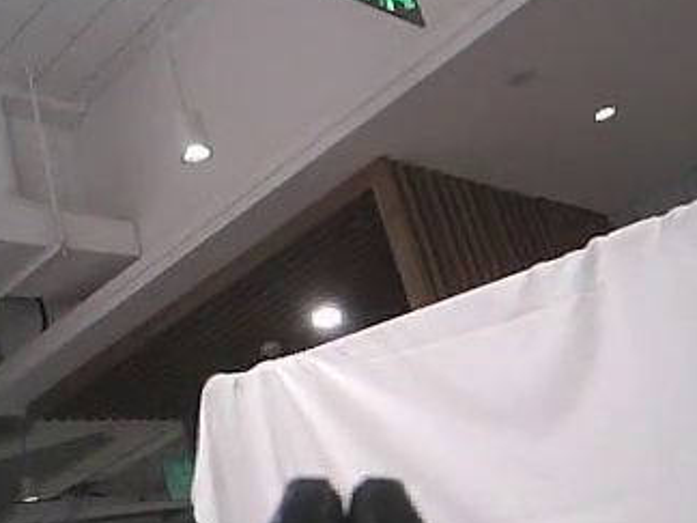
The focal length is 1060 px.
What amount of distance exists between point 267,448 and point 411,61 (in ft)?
6.682

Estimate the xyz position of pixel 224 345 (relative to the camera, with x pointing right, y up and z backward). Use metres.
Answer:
(-0.566, -0.384, -4.820)

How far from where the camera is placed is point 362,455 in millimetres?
1618

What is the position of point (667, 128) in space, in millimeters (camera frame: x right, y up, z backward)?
(1271, 530, -4298)

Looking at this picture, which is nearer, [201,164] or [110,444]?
[201,164]

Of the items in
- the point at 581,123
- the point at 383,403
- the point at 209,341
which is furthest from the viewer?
the point at 209,341

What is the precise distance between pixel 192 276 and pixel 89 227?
53.2 centimetres

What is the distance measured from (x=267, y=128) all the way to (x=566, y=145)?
117.8 cm

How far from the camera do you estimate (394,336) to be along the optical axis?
160.3cm

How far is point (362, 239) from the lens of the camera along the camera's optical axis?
411.0 cm

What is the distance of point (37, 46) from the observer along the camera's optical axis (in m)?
4.347

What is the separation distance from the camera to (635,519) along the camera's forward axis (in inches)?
51.35

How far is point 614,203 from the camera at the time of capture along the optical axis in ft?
15.893

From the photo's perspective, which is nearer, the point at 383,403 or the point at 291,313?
the point at 383,403

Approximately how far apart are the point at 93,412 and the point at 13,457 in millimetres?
924

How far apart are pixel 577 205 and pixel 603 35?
130.9cm

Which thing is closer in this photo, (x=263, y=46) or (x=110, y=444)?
(x=263, y=46)

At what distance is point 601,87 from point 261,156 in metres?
1.271

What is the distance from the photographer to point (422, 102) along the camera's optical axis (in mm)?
3628

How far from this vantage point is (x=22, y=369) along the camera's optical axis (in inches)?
198.70

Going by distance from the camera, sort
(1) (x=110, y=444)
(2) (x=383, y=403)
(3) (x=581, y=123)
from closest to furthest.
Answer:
(2) (x=383, y=403) → (3) (x=581, y=123) → (1) (x=110, y=444)

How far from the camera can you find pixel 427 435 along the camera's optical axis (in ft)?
5.047

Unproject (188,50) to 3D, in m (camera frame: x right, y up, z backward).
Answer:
(-0.671, 0.881, -4.440)
